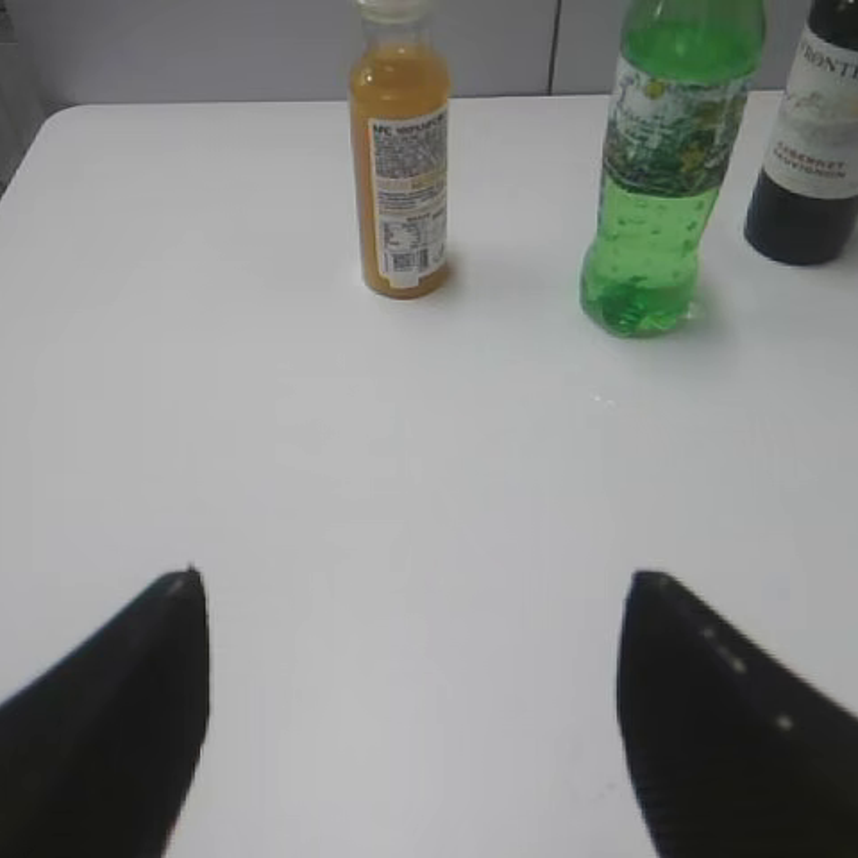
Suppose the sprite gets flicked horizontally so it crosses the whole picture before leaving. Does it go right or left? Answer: left
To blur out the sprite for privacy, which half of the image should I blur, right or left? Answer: right
